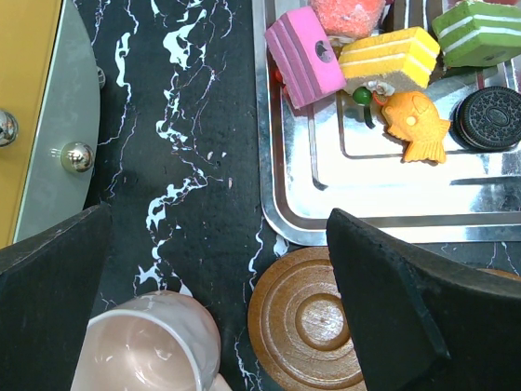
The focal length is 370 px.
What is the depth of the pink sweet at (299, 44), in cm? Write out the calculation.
Physical size ≈ 6.4 cm
Endpoints: (286, 13), (321, 97)
Size in pixels = √((321 - 286)² + (97 - 13)²) = 91 px
Distance = focal length · physical size / size in pixels = 370 · 6.4 / 91 = 26.0 cm
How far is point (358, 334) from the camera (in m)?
0.114
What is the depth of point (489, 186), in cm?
26.6
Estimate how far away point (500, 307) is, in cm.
5.6
